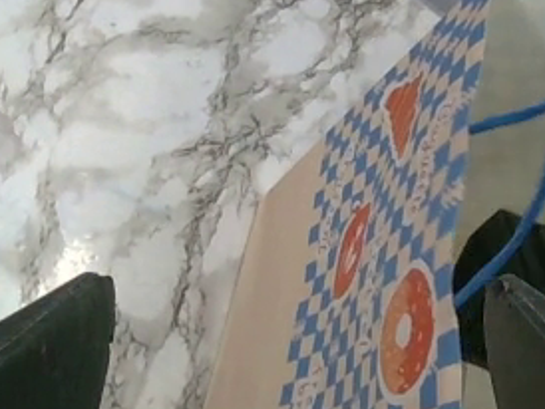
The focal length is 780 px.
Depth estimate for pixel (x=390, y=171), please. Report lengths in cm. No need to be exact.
34 centimetres from the camera.
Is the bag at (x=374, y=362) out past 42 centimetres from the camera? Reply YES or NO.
NO
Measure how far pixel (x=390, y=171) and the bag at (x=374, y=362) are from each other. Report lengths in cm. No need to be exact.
About 9 centimetres.
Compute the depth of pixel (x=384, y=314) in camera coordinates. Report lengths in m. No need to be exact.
Depth: 0.30 metres.
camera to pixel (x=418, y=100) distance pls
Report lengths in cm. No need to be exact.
Maybe 33 centimetres.
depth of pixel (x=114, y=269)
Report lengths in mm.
The depth is 511 millimetres.
